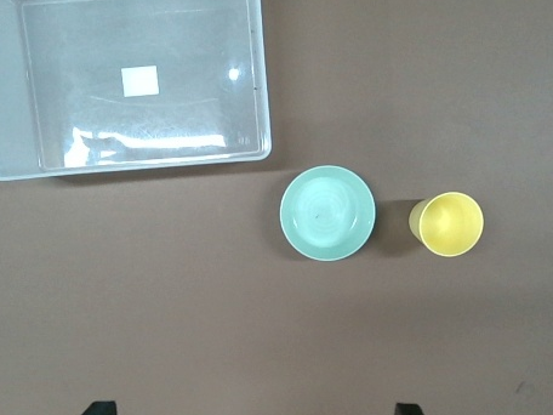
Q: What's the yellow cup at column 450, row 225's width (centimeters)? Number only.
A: 8.7
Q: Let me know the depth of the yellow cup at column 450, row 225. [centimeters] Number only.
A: 62.2
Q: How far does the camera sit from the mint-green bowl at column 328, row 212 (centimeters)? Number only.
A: 63.2
